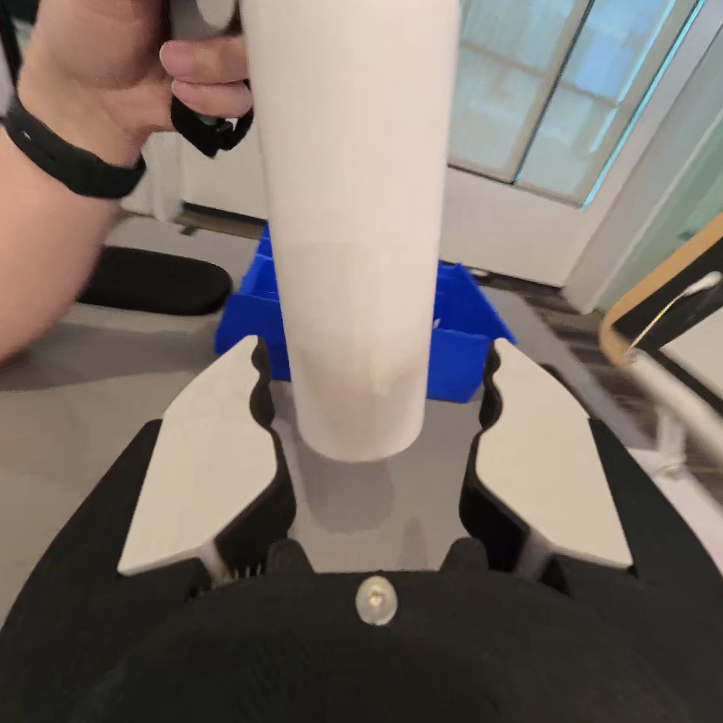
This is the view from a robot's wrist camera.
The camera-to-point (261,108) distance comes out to 115 mm.
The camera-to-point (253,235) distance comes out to 2546 mm.
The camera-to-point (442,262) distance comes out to 3043 mm.
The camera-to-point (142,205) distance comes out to 2415 mm.
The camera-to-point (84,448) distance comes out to 282 mm.
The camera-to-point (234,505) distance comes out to 70 mm.
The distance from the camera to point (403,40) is 98 mm.
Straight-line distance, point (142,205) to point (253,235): 707 mm.
